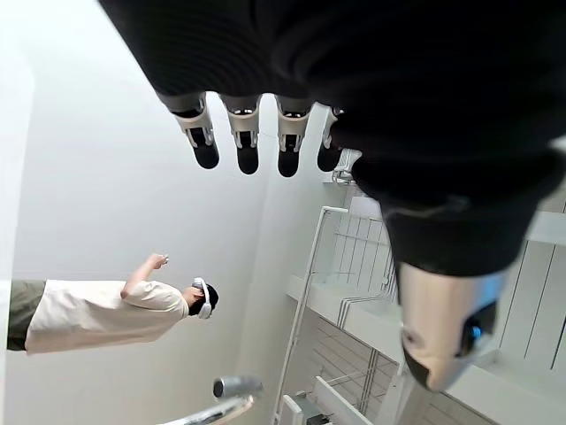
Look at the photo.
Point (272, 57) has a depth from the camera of 0.064 m.
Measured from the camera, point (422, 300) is 0.075 m away.
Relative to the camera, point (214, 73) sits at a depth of 0.080 m.
